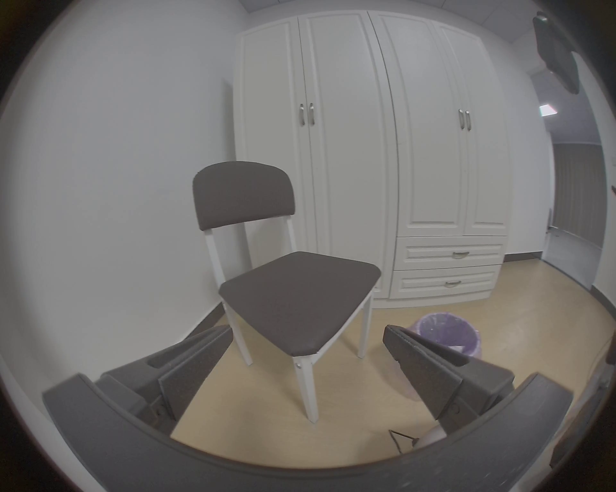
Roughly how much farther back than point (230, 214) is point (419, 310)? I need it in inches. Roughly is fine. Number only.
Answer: 14
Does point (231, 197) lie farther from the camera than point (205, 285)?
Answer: No
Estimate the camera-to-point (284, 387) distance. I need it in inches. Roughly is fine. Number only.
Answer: 20
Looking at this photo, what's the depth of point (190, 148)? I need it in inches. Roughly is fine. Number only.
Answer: 27
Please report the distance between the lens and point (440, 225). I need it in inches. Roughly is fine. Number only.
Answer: 27
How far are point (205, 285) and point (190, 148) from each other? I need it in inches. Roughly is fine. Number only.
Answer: 30
